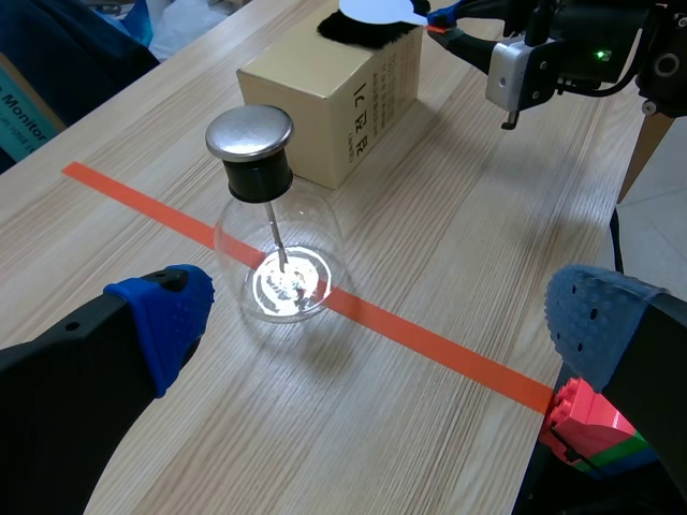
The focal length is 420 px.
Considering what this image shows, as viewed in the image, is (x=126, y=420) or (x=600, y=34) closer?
(x=126, y=420)

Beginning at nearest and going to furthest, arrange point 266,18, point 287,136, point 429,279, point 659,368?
point 659,368
point 287,136
point 429,279
point 266,18

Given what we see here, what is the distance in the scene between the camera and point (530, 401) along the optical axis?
11.27 inches

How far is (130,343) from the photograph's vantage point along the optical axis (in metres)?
0.083

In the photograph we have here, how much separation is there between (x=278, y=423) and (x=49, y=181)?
14.97 inches

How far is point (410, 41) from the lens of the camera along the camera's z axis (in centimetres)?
40.7

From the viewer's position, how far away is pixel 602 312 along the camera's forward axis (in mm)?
89

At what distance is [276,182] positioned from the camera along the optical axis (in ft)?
0.828

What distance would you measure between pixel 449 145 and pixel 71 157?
42.2cm

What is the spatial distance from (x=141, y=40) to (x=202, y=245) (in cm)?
189.5

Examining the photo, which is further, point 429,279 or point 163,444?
point 429,279

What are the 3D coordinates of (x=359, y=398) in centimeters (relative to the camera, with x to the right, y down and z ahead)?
(0.8, 9.3, 29.7)

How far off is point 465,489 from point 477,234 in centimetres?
20.4

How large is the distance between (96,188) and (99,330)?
43.9 cm

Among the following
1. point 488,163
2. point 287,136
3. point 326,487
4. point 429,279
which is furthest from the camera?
point 488,163

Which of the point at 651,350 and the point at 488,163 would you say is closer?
the point at 651,350

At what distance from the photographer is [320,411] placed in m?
0.294

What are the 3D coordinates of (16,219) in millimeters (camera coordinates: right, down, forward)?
(-338, -48, 427)

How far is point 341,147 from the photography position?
389 mm

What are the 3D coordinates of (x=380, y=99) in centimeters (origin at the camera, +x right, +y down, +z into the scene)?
(3.3, -16.3, 41.2)

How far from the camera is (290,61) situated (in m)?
0.364

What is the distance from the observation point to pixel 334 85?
34.4cm

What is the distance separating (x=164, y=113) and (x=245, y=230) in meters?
0.325
